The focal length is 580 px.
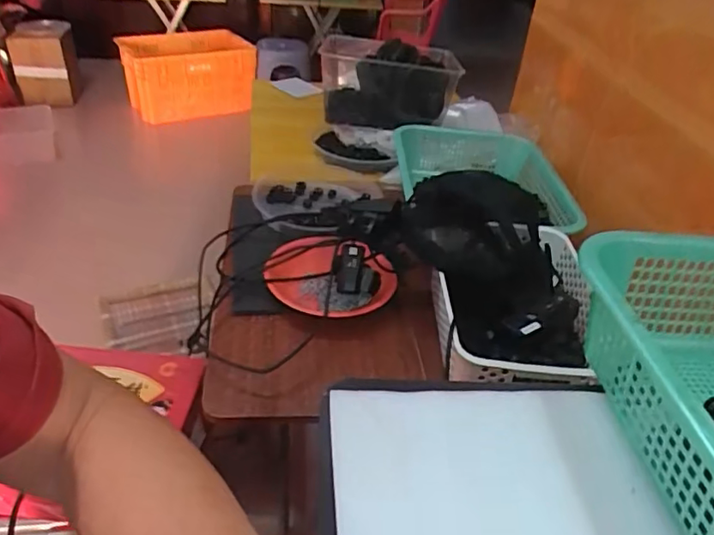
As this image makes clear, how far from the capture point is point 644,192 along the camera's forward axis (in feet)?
4.034

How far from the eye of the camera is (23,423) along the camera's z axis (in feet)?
0.939

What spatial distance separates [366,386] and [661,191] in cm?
100.8

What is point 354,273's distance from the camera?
0.783 meters

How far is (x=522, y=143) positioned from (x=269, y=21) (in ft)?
5.752

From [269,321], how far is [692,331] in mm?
507

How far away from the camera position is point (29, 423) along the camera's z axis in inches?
11.39

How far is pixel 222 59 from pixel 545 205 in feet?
5.763

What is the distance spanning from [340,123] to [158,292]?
1.674 feet

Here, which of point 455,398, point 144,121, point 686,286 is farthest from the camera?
point 144,121

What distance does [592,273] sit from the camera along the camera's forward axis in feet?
1.437

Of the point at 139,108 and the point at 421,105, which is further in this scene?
the point at 139,108

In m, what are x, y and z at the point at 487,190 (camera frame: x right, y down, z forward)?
(0.180, -0.106, 0.797)

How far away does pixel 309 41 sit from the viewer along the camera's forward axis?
237.6 centimetres

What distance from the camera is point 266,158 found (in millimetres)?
1322

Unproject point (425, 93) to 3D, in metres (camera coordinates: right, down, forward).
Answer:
(0.151, -0.387, 1.280)

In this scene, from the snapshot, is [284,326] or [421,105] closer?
[284,326]

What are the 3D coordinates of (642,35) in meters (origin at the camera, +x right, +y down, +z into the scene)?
(0.617, -0.503, 1.258)

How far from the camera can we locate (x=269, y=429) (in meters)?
1.031

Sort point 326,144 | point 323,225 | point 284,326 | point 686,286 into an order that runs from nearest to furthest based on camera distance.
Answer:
point 686,286, point 284,326, point 323,225, point 326,144

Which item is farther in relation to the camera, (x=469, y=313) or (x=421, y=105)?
(x=421, y=105)

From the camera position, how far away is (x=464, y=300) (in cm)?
76.1

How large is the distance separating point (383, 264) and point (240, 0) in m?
2.027
